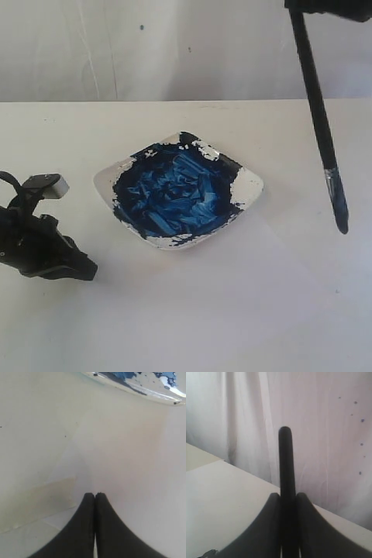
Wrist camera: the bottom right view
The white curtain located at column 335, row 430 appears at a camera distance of 69 cm.
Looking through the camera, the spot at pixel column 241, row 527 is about 69 cm away.
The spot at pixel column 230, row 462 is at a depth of 147 cm.
